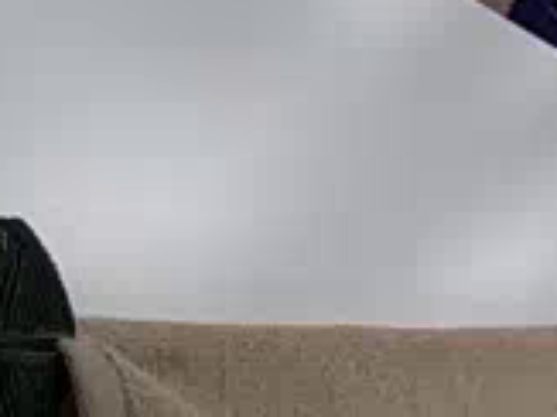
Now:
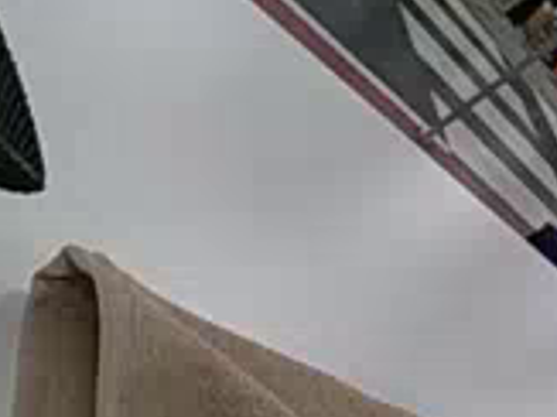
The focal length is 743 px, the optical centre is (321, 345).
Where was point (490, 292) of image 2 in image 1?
[510, 115]
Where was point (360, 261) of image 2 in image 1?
[361, 135]
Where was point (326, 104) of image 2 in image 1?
out of view
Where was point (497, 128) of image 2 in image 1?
out of view
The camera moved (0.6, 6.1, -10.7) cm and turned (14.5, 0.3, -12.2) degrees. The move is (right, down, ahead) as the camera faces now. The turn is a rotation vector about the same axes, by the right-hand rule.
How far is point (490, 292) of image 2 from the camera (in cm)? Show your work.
In image 1: (510, 115)
Lens distortion: small
Without the rotation = (510, 115) rotated by (-14.5, -0.3, 12.2) degrees = (522, 351)
Parallax in y = 351 - 292 = 59 px
Pixels from centre = 351 - 345 = 6 px
Depth = (focal length * move down - pixels from centre * move ahead) / parallax = (743 * 6.1 - 6 * (-10.7)) / 59 = (4532.3 - (-64.2)) / 59 = 4596.5 / 59 = 77.9 cm
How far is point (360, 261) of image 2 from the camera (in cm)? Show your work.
In image 1: (361, 135)
Lens distortion: small
Without the rotation = (361, 135) rotated by (-14.5, -0.3, 12.2) degrees = (378, 339)
Parallax in y = 339 - 261 = 78 px
Pixels from centre = 339 - 345 = -6 px
Depth = (focal length * move down - pixels from centre * move ahead) / parallax = (743 * 6.1 - (-6) * (-10.7)) / 78 = (4532.3 - 64.2) / 78 = 4468.1 / 78 = 57.3 cm
